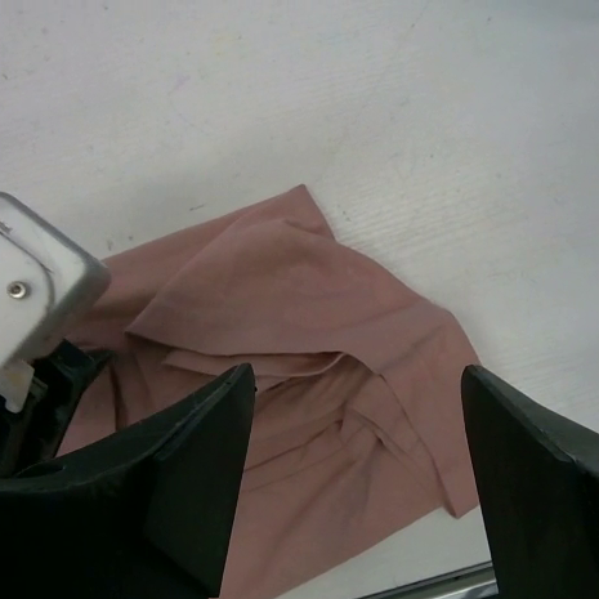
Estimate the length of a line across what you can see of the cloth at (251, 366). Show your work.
Physical size ≈ 23.6 cm
Endpoints: (190, 228), (339, 562)
Size in the image = √((339 − 190)² + (562 − 228)²) = 366 px
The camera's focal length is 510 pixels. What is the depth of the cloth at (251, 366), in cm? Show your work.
Depth = focal length × physical size ÷ size in the image = 510 × 23.6 ÷ 366 = 32.9 cm
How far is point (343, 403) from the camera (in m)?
0.319
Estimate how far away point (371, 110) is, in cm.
32.3
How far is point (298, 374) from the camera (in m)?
0.273
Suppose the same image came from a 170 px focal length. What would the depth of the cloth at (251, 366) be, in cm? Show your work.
Depth = focal length × physical size ÷ size in the image = 170 × 23.6 ÷ 366 = 11.0 cm
